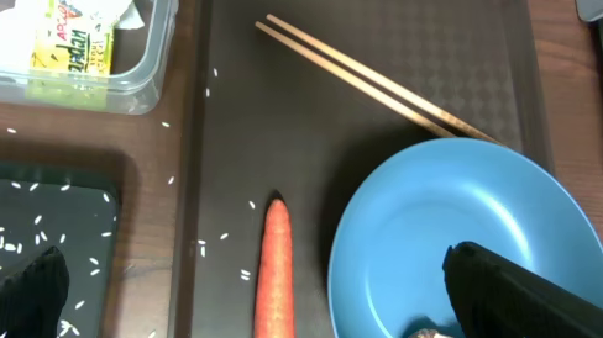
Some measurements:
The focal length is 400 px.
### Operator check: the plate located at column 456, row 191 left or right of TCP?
right

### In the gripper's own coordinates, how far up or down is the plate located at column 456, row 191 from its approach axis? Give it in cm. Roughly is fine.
down by 11 centimeters

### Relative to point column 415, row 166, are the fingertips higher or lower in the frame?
lower

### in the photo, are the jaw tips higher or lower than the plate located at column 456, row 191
lower

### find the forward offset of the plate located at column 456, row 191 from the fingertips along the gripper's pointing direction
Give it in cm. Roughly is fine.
roughly 19 centimeters

